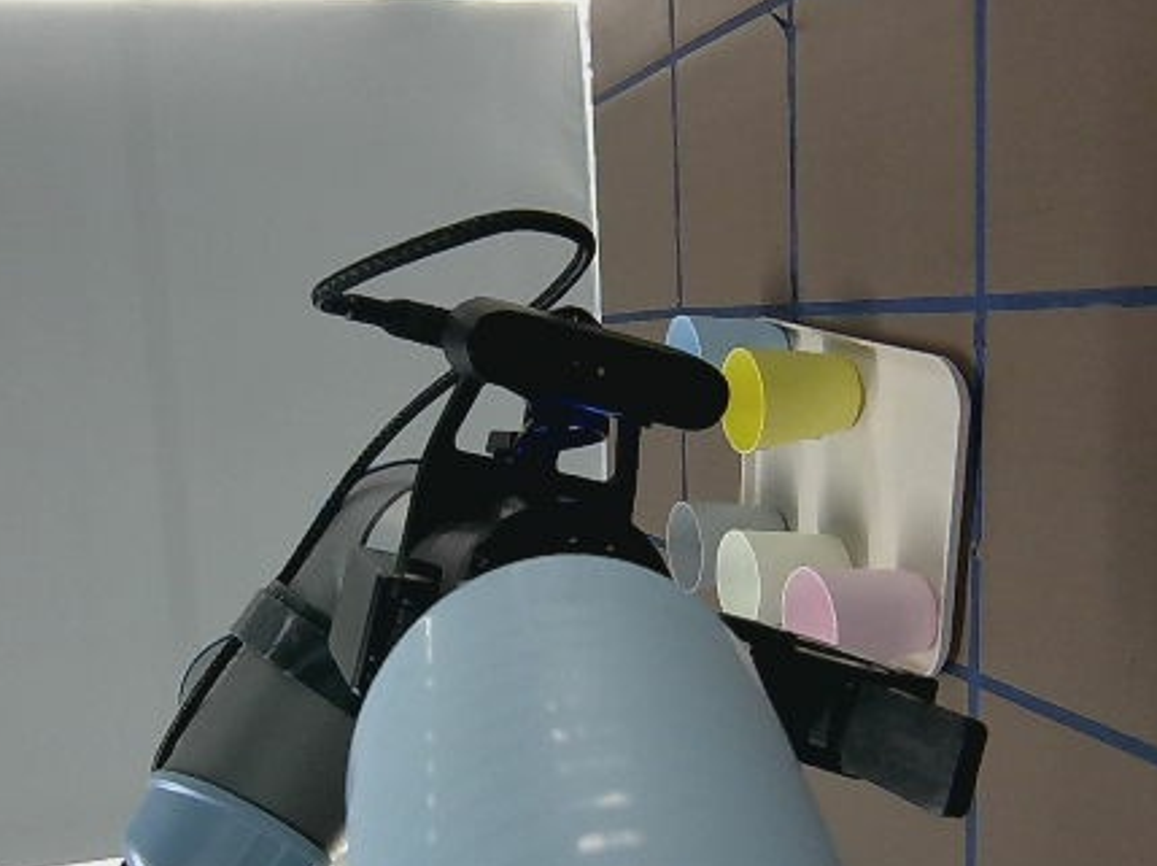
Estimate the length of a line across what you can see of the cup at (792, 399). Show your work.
Physical span ≈ 6.5 cm
Endpoints: (792, 352), (792, 441)
Span in pixels = 441 - 352 = 89 px
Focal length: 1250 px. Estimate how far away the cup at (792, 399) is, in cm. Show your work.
Distance from the camera = focal length · physical span / span in pixels = 1250 · 6.5 / 89 = 91.3 cm
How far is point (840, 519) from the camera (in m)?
0.959
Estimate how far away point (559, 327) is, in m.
0.376
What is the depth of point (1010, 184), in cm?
73.1
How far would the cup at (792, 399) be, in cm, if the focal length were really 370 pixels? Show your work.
Distance from the camera = focal length · physical span / span in pixels = 370 · 6.5 / 89 = 27.0 cm
